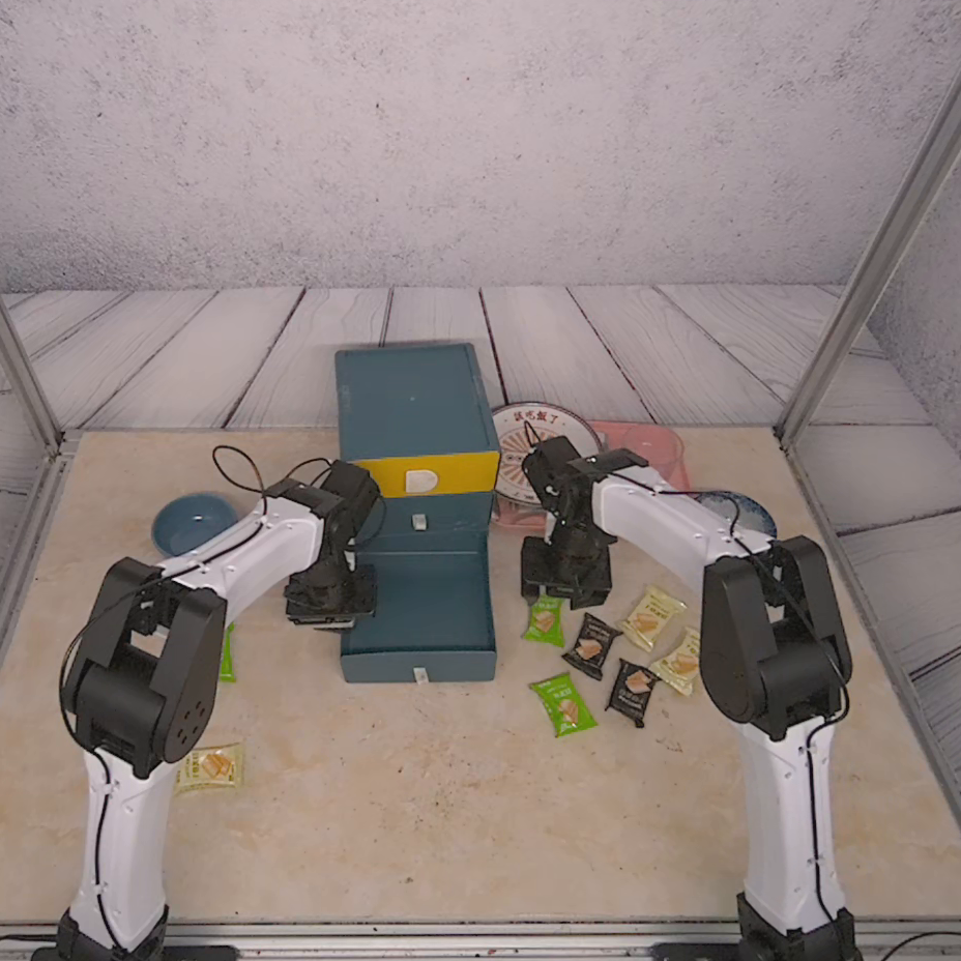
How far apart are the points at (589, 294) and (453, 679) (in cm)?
56.0
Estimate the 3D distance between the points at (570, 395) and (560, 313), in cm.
15.8
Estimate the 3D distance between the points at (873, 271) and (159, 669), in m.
1.024
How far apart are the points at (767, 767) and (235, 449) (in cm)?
50.2
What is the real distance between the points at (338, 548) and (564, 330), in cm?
56.3
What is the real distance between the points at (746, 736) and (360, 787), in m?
0.434
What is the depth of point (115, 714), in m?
0.553
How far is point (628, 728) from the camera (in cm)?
91.8
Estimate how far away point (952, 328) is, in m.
0.926
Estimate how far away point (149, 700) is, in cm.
54.5
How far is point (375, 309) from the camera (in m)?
1.106
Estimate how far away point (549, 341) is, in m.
1.152
